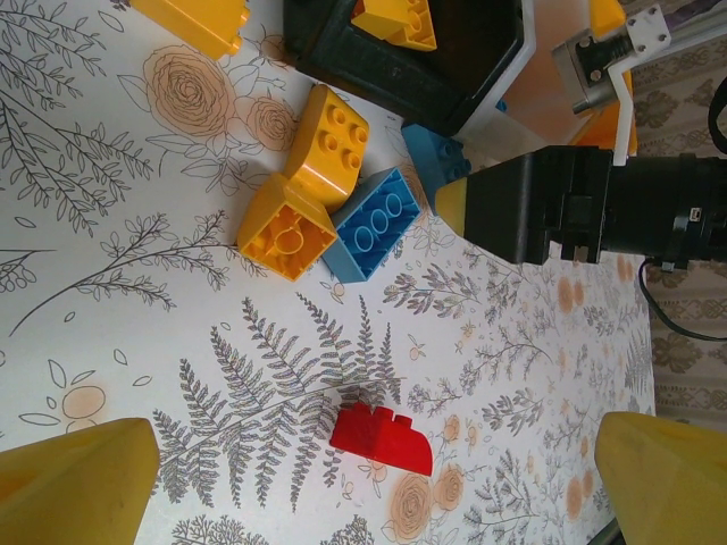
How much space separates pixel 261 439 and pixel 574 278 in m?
0.403

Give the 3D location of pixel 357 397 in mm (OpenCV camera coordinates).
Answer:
(-6, 68, 242)

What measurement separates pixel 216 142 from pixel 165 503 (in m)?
0.149

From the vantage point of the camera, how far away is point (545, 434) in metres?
0.403

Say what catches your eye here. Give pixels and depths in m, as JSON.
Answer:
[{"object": "blue brick", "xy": [373, 221], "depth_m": 0.240}, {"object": "red brick", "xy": [381, 437], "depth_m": 0.209}]

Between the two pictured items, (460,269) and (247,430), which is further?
(460,269)

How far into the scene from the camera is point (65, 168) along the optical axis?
15.3 centimetres

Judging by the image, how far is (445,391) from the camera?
11.82 inches

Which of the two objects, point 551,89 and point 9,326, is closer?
point 9,326

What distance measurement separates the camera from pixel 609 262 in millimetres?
580

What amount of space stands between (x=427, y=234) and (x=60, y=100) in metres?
0.211

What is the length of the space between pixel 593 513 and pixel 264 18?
0.545m

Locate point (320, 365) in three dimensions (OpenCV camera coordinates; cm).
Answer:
(-2.4, 4.7, 22.6)

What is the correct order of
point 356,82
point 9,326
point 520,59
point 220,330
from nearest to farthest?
point 9,326 < point 220,330 < point 356,82 < point 520,59

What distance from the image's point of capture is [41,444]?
0.257 feet

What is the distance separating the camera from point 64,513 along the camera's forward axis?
0.222 feet

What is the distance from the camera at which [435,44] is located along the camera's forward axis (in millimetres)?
275

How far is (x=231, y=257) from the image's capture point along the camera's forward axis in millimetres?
196
